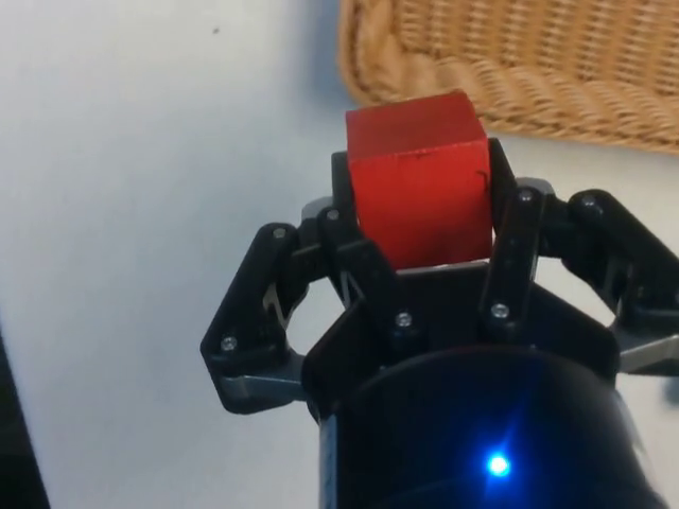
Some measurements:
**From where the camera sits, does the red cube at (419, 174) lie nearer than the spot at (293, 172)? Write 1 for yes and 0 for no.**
1

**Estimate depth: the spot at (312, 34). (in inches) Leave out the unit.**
15.5

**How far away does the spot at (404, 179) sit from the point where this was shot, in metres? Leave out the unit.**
0.192

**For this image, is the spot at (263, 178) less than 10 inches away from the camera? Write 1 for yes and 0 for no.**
0

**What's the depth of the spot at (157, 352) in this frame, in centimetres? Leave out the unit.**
48.1

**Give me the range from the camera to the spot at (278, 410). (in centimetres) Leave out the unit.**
50.8

